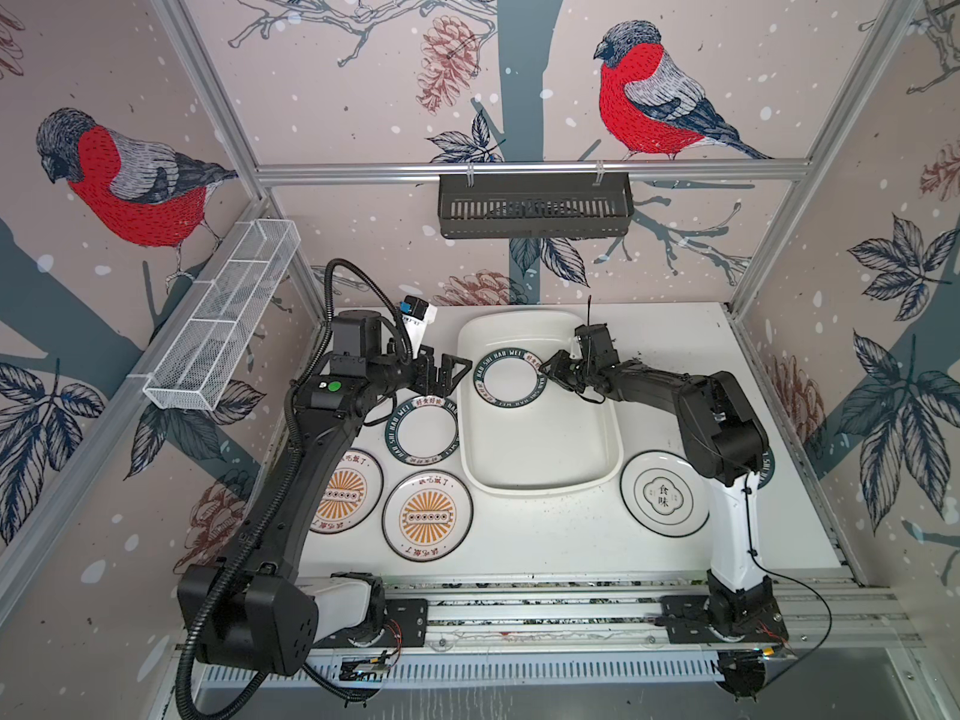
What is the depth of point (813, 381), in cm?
95.6
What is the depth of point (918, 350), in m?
0.700
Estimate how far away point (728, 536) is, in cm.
62.0
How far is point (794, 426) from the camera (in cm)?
103.4
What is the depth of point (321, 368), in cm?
58.8
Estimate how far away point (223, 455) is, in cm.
86.0
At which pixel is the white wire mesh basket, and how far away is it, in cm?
(197, 368), 71.8 cm
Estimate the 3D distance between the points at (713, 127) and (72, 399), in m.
1.181
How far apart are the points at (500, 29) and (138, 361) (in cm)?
81.4
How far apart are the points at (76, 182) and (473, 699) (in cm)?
94.4
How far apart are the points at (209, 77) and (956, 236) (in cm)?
124.3
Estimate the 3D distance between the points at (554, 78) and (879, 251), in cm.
66.6
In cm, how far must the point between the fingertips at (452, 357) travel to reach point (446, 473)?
28.8
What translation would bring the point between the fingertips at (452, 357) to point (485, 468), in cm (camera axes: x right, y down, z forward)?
5.0, 24.1, 15.7
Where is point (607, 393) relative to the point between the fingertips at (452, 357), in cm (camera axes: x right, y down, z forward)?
28.5, 7.0, 5.0
